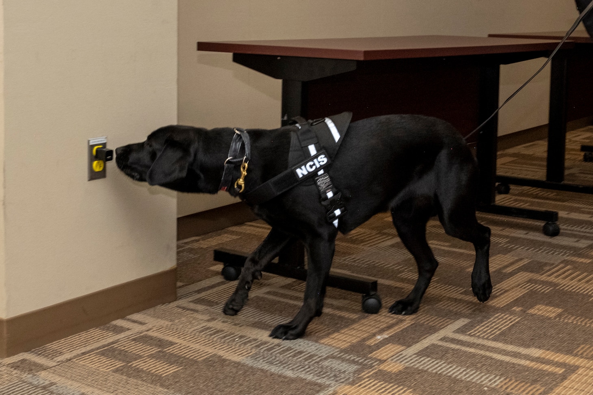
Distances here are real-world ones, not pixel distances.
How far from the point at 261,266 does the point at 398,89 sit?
1.22 metres

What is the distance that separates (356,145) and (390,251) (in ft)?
3.63

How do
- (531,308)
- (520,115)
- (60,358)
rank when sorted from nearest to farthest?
(60,358) < (531,308) < (520,115)

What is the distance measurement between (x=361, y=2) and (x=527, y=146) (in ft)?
7.67

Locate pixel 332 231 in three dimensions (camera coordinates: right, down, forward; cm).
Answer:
(11, 10, 224)

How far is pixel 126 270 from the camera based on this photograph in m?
2.42

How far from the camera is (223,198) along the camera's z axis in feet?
12.0

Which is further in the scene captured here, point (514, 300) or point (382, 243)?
point (382, 243)

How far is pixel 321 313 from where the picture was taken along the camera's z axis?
2.42 m

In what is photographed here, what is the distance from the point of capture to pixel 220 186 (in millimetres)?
2141

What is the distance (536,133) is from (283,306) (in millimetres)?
4412

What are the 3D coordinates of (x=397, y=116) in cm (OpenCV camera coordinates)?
(33, -26, 238)

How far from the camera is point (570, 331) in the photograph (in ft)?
7.75

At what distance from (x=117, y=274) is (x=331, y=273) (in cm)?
77

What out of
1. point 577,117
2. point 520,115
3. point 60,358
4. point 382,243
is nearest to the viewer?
point 60,358

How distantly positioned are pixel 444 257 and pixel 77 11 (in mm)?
1857

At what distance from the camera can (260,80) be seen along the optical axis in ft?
12.4

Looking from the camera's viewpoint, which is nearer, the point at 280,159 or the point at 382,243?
the point at 280,159

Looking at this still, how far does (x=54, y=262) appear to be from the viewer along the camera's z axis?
7.12 feet

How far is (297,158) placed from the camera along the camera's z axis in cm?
219

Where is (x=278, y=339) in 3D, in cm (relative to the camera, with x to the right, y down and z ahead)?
(-6, 44, 227)

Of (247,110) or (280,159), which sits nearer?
(280,159)

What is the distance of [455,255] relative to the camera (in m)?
3.23
